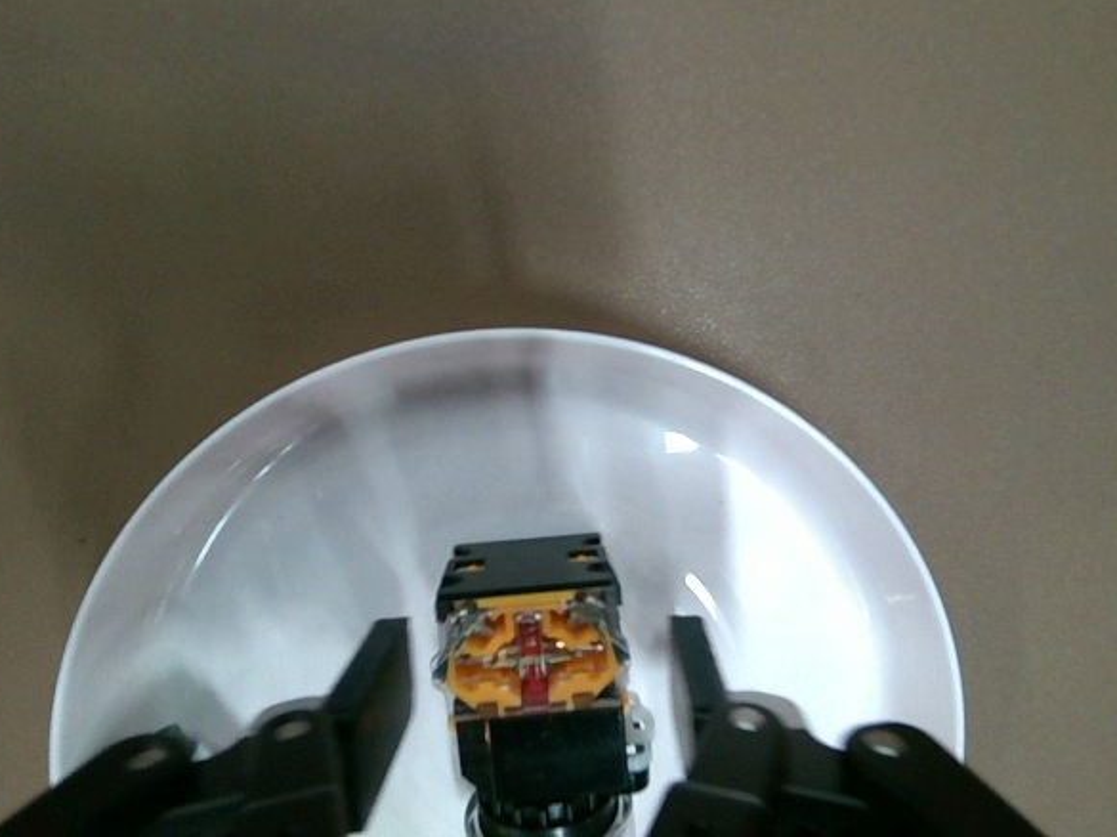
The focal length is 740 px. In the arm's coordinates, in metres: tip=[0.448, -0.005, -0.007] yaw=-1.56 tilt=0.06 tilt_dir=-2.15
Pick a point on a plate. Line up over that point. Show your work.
Plate: at (312, 520)
Spot straight below the gripper: (538, 650)
Offset right in the image ≈ -0.047 m
Offset up in the image ≈ 0.033 m
Image right, in the arm's axes = (cos(yaw), sin(yaw)) = (cos(-1.56), sin(-1.56)) = (0.011, -1.000)
Image up, in the arm's axes = (-sin(yaw), cos(yaw)) = (1.000, 0.011)
Move = offset right * image right + offset up * image up = -0.047 * (0.011, -1.000) + 0.033 * (1.000, 0.011) = (0.032, 0.047) m
Goal = tip + move = (0.448, -0.005) + (0.032, 0.047) = (0.480, 0.042) m
Distance to move = sqrt(0.032^2 + 0.047^2) = 0.057 m
Lined up before the move (within 0.02 m)? 0.057 >= 0.02, so no
